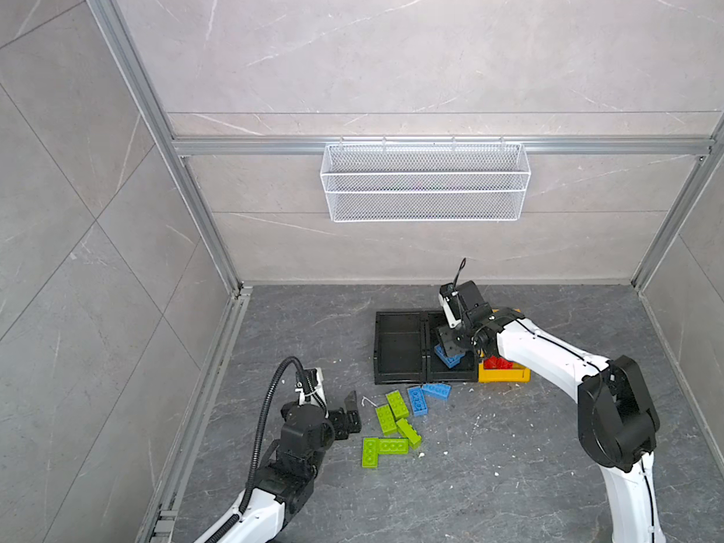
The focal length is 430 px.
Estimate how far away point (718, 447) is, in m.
0.970
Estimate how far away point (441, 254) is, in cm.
119.5
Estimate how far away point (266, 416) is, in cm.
59.9
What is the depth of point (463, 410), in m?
0.971
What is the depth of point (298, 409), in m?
0.662
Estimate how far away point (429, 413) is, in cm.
96.5
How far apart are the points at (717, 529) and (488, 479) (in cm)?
44.2
